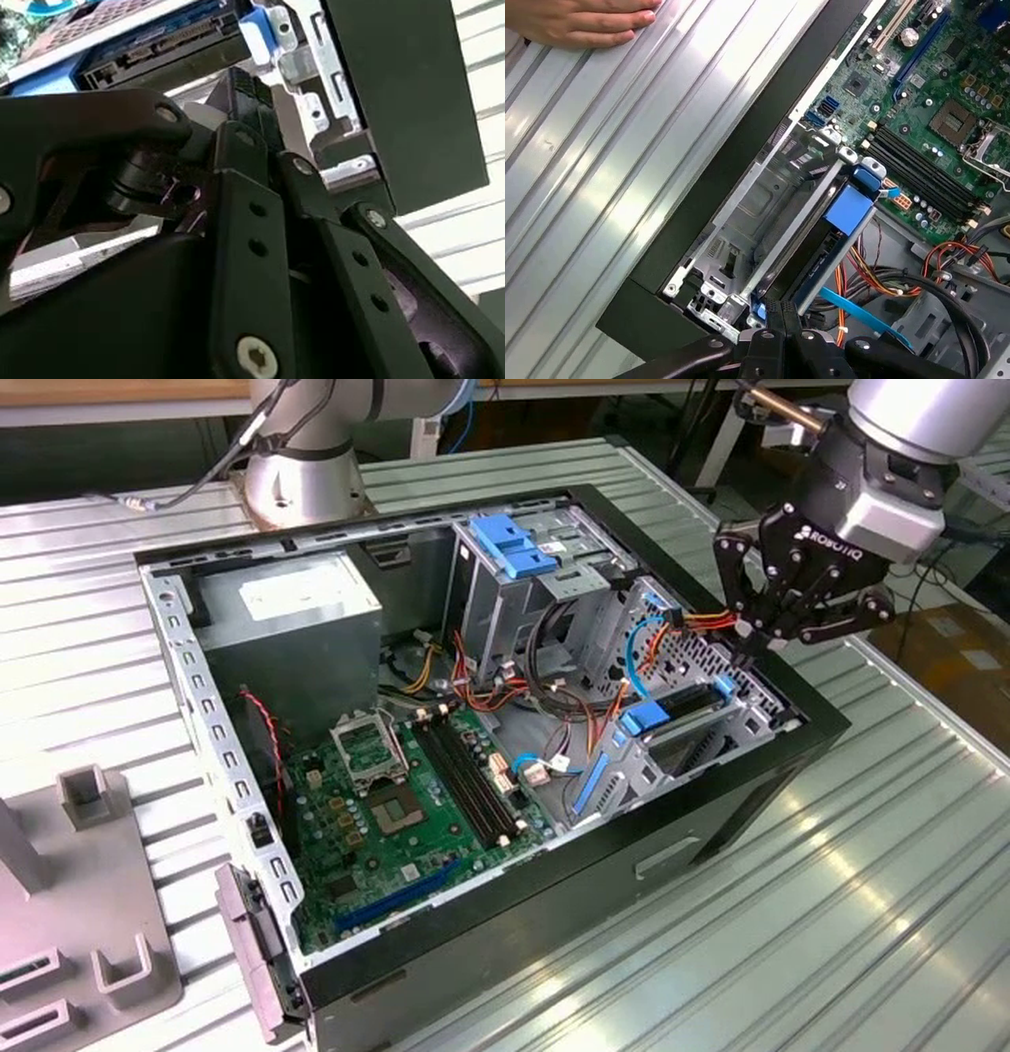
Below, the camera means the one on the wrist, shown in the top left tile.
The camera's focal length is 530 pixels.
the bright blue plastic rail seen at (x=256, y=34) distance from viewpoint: 17cm.
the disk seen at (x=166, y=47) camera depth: 19cm.
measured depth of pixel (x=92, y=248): 22cm.
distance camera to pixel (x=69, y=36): 20cm.
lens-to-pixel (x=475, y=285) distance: 48cm.
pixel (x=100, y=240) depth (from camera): 22cm.
